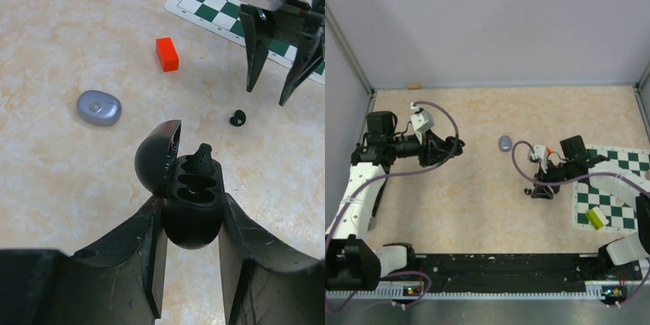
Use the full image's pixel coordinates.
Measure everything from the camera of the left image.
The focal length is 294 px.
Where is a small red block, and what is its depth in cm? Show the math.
Position in the image: (167, 53)
Opposite edges: (162, 38), (172, 71)
Size in pixels = sqrt((172 - 162)^2 + (71 - 38)^2) = 34 px
Real size ≈ 5.6 cm
Distance = focal length * real size / size in pixels = 294 * 5.6 / 34 = 48.4 cm
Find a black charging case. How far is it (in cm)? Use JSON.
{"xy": [192, 204], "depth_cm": 10.4}
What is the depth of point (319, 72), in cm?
52.1
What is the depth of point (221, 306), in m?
0.35
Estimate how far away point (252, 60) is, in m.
0.38
